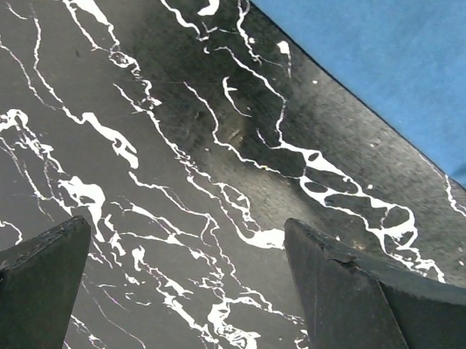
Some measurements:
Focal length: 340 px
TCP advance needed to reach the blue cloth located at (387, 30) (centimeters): 8.5
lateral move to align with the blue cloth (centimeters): right 9.9
